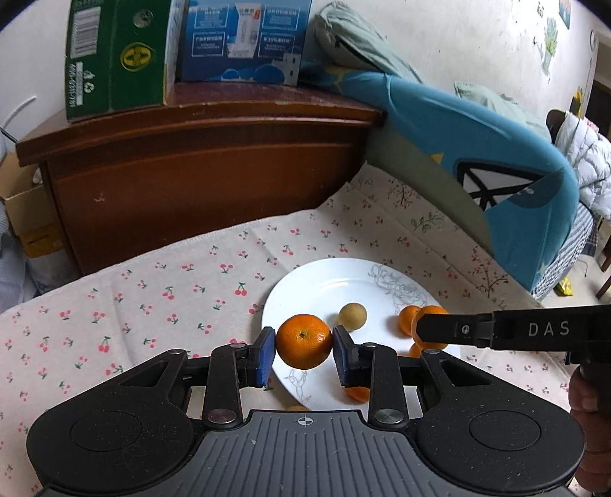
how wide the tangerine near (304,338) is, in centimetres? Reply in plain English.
2.9 cm wide.
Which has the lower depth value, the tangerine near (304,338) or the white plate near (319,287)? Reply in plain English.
The tangerine sits closer.
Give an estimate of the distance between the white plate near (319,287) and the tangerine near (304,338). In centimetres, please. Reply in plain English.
It's about 17.1 cm.
